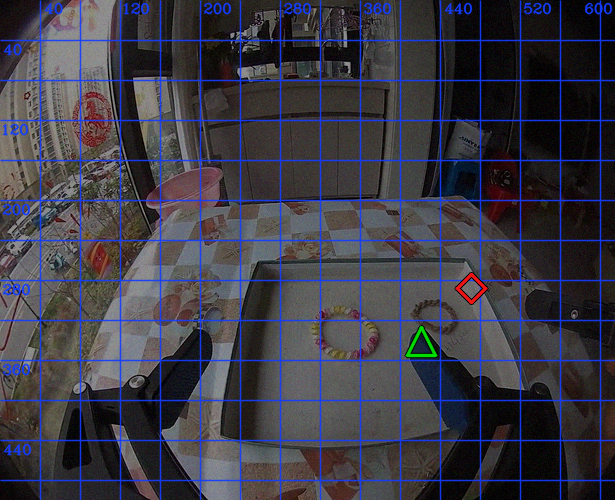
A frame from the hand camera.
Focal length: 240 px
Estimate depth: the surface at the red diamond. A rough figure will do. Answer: around 0.27 m
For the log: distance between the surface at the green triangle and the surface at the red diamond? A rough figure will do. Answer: around 0.24 m
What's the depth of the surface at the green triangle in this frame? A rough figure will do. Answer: around 0.10 m
